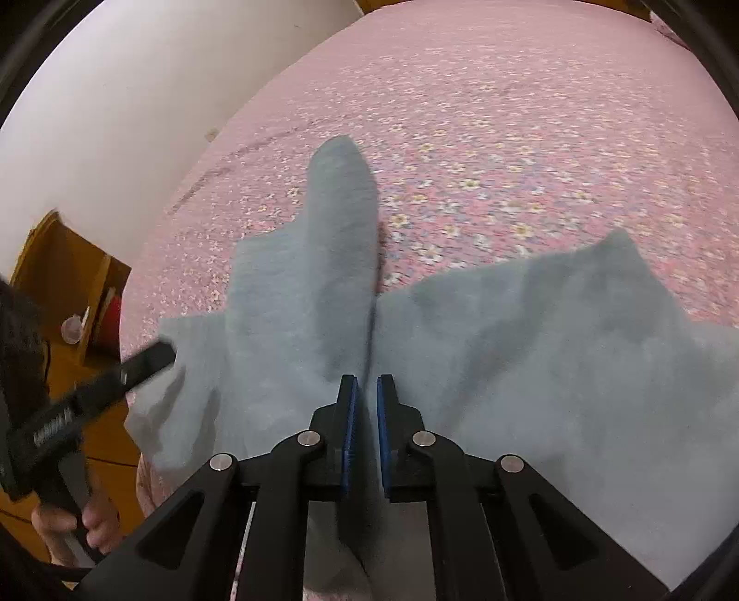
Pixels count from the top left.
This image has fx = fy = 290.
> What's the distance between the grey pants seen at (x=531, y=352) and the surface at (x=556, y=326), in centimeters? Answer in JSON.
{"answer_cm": 1.6}
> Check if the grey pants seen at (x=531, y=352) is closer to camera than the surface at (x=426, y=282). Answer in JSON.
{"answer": true}
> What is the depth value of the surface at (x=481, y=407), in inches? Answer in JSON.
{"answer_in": 4.2}
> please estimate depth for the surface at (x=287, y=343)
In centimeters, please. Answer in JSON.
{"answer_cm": 15.2}
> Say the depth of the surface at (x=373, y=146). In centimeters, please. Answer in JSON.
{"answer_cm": 19.6}
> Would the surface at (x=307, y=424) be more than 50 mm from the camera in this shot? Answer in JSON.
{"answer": true}
